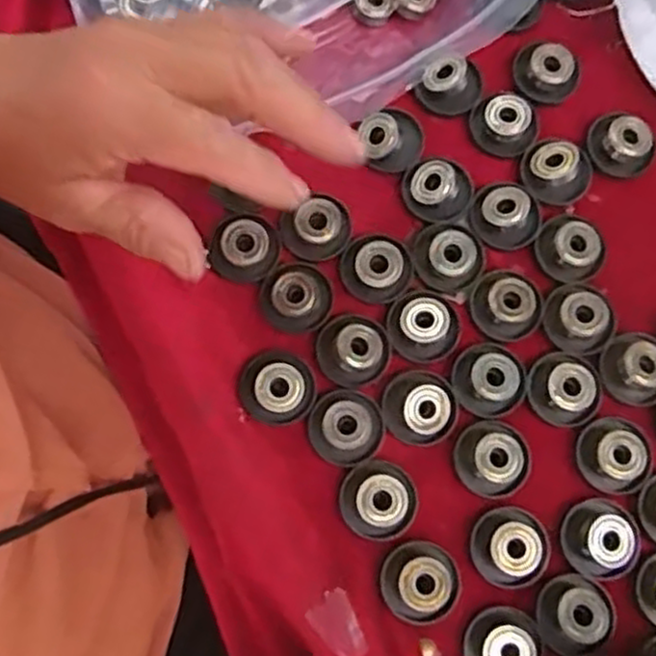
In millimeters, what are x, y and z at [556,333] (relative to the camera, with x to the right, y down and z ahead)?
(104, 3, 350)

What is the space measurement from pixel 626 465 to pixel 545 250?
0.10 m

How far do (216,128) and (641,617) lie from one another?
10.49 inches

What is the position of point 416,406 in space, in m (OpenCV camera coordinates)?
(0.038, 0.034, 0.330)

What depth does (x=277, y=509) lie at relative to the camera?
333 millimetres

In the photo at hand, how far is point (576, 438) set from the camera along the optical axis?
343mm

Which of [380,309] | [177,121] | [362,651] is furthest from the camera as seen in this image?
[380,309]

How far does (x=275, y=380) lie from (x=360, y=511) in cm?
6.7

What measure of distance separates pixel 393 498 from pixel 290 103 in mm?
165

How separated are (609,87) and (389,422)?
19.8cm

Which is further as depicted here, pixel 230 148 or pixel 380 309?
pixel 380 309

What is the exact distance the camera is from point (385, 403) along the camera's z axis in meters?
0.34

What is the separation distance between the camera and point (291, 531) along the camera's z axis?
0.33m

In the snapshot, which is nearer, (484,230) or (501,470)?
(501,470)

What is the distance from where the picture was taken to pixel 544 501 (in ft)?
1.10

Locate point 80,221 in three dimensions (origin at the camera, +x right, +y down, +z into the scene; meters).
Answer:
(-0.088, -0.038, 0.269)

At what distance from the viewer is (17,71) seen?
0.25 m

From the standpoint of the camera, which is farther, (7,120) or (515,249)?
(515,249)

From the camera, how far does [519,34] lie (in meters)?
0.38

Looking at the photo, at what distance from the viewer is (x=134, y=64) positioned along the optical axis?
250mm

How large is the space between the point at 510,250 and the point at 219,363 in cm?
14.5

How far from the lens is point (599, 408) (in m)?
0.35

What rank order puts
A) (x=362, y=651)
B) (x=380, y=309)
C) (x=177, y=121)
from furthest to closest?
(x=380, y=309)
(x=362, y=651)
(x=177, y=121)
